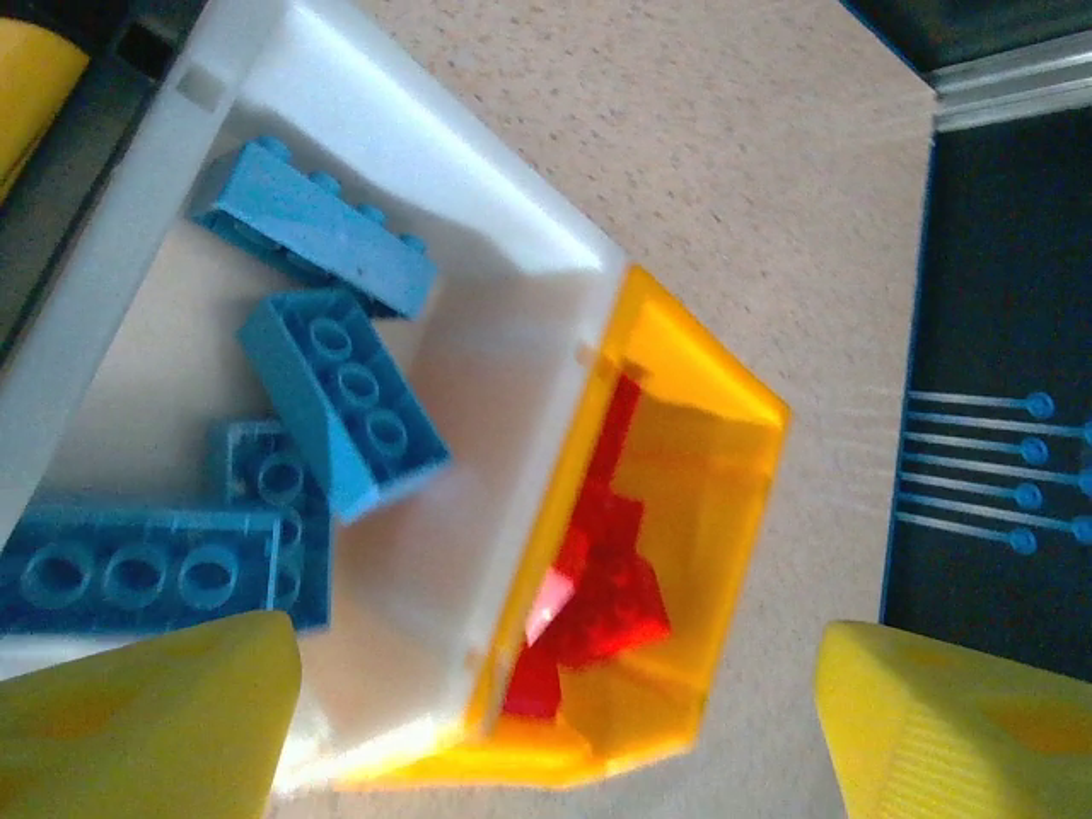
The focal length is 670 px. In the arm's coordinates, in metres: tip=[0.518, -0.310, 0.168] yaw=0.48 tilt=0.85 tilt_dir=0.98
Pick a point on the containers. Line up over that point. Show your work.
Containers: at (461, 171)
Where the gripper would land: (262, 510)
Gap right in the picture ≈ 0.044 m
Gap up in the picture ≈ 0.087 m
Picture right, in the arm's axes = (cos(yaw), sin(yaw)) = (cos(0.48), sin(0.48)) = (0.887, 0.462)
Picture up, in the arm's axes = (-sin(yaw), cos(yaw)) = (-0.462, 0.887)
Move = gap right · picture right + gap up · picture up = 0.044 · (0.887, 0.462) + 0.087 · (-0.462, 0.887) = (-0.001, 0.097) m
Target = tip + move = (0.518, -0.310) + (-0.001, 0.097) = (0.517, -0.213) m
Distance to move = √((-0.001)² + 0.097²) = 0.097 m
Lined up to begin with (within 0.02 m)? 0.097 ≥ 0.02, so no
